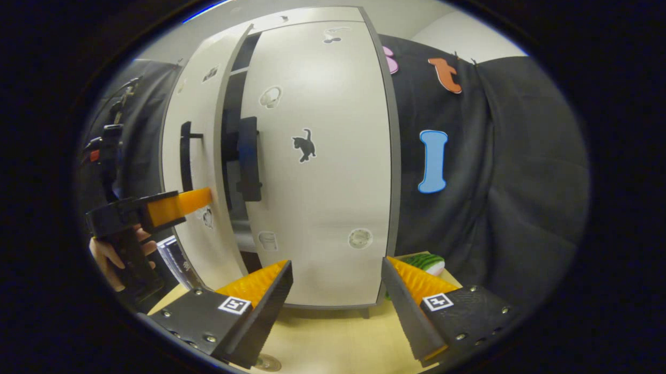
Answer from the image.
Need to know the nearer one: the point at x=440, y=133 or the point at x=293, y=77. Answer: the point at x=293, y=77
how far is the point at x=322, y=312 from the point at x=425, y=120 in real life
Measure in centimeters. Answer: approximately 82.7 cm
Determine the distance from the point at x=289, y=77 to the point at x=440, y=133. Measure in centimeters. Answer: approximately 58.4 cm
Report the point-to-point distance between the point at x=293, y=77 and the point at x=408, y=80. Measure in centimeters. Answer: approximately 54.6 cm
